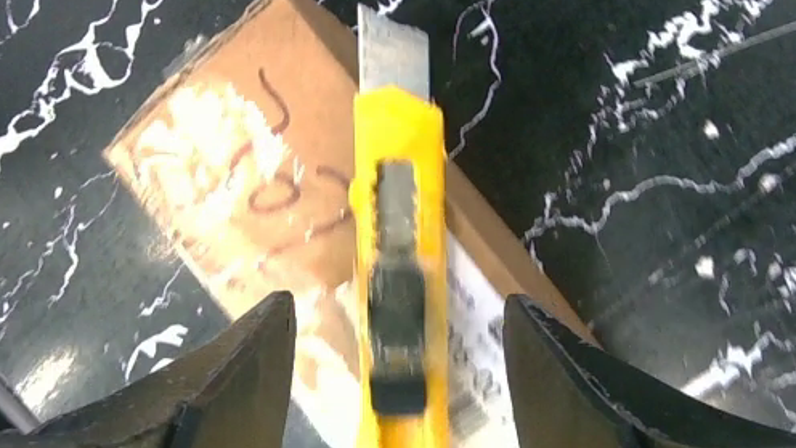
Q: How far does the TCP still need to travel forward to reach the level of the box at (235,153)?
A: 4.5 cm
